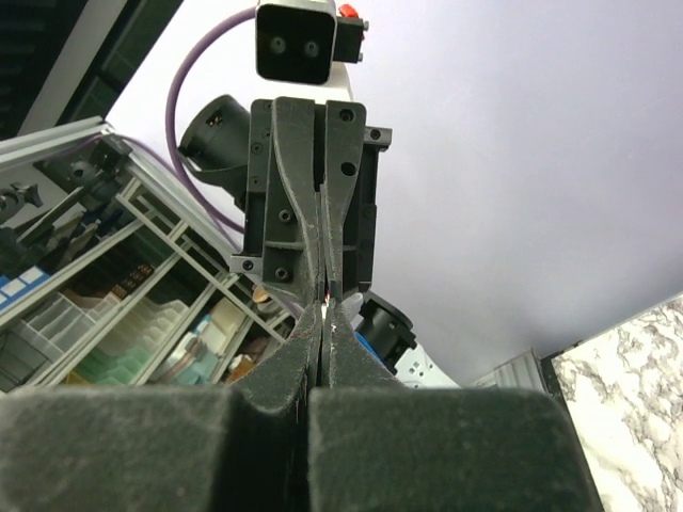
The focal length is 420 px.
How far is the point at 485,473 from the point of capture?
0.099 ft

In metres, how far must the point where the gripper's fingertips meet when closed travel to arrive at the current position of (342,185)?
0.073

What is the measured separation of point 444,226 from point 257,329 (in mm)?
2260

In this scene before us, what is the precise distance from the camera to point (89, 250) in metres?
2.377

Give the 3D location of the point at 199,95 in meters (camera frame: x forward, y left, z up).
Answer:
(0.718, 0.251, 0.281)

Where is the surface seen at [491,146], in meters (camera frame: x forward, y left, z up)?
(0.689, -0.243, 0.184)

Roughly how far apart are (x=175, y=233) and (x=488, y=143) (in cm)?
232.8

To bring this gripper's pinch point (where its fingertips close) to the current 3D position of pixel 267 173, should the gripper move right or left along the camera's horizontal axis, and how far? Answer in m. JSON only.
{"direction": "left", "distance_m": 0.035}

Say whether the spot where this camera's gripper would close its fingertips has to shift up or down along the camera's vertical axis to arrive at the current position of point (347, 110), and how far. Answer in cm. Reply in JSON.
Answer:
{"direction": "up", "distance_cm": 9.7}

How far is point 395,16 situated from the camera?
617 mm

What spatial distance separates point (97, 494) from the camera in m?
0.029

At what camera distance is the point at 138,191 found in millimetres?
2530

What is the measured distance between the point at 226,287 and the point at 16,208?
2.241m

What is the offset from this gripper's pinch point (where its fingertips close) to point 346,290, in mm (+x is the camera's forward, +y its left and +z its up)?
(64, -7, 3)

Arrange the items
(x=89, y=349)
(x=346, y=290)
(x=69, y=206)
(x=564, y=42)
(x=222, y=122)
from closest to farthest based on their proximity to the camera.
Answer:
(x=346, y=290) < (x=222, y=122) < (x=564, y=42) < (x=69, y=206) < (x=89, y=349)

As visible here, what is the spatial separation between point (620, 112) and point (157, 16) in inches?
97.47

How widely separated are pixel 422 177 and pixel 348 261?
1.814ft

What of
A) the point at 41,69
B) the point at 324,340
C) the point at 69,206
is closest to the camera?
the point at 324,340

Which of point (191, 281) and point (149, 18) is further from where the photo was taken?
point (191, 281)

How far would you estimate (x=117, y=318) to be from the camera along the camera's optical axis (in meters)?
2.146

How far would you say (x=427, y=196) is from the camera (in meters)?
0.752

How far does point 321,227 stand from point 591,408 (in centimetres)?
71.2

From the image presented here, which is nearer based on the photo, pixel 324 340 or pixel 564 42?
pixel 324 340

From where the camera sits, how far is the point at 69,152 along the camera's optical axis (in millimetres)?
701

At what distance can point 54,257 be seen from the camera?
220.0cm

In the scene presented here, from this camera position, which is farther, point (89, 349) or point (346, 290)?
point (89, 349)

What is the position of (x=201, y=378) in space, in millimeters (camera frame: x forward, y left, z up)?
(2258, 775, -649)
